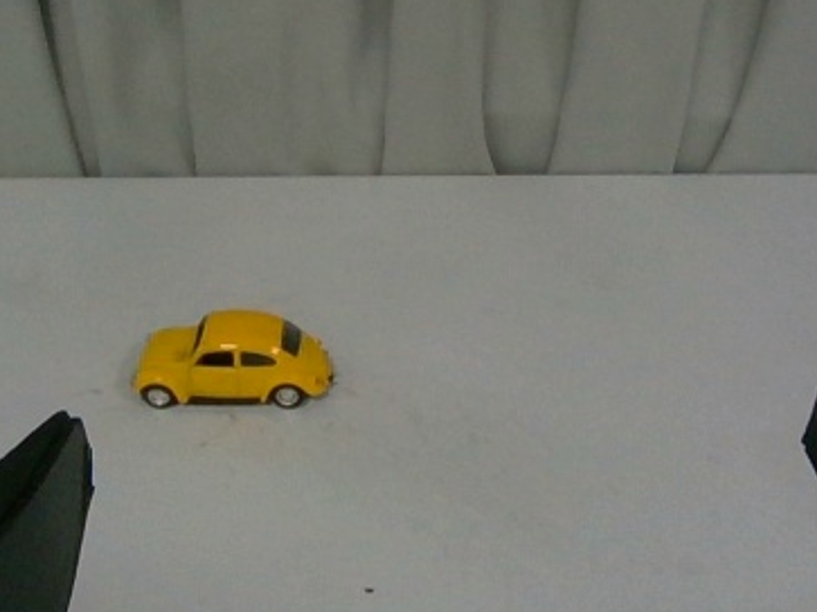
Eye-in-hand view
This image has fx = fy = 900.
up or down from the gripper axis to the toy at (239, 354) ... down
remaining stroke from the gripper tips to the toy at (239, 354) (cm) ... 27.7
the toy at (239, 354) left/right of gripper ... left
